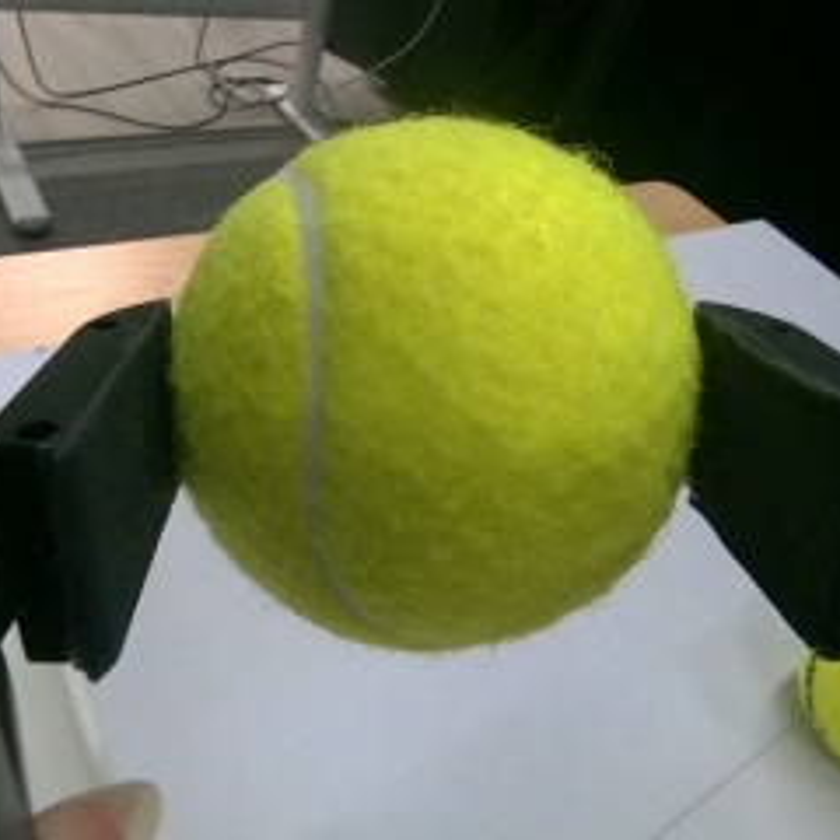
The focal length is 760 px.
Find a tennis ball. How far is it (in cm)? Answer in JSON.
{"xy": [435, 369], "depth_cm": 8.0}
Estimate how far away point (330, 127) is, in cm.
228.5
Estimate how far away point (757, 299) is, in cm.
57.0
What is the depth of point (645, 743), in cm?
28.9
